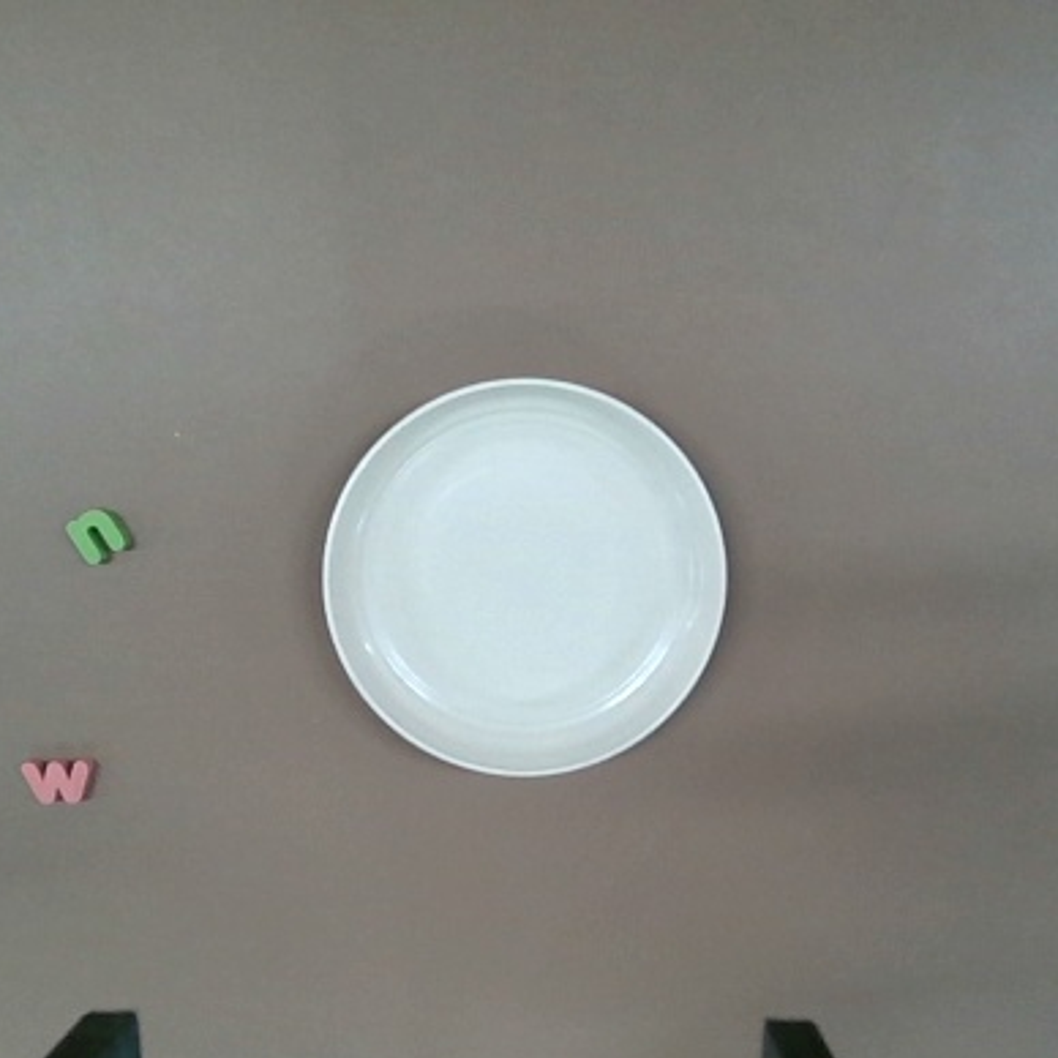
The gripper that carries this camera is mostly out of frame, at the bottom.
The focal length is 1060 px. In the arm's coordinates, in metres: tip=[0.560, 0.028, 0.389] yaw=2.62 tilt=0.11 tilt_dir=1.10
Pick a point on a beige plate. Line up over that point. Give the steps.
Beige plate: at (524, 579)
Spot straight below the gripper: (497, 603)
Error right in the picture: about 0.015 m
Error up in the picture: about 0.012 m
Picture right, in the arm's axes = (cos(yaw), sin(yaw)) = (cos(2.62), sin(2.62)) = (-0.867, 0.498)
Picture up, in the arm's axes = (-sin(yaw), cos(yaw)) = (-0.498, -0.867)
Move = error right * picture right + error up * picture up = 0.015 * (-0.867, 0.498) + 0.012 * (-0.498, -0.867) = (-0.019, -0.003) m
Target = tip + move = (0.560, 0.028) + (-0.019, -0.003) = (0.541, 0.025) m
Length of the move = sqrt((-0.019)^2 + (-0.003)^2) = 0.019 m
Lined up before moving (within 0.02 m)? 0.019 < 0.02, so yes
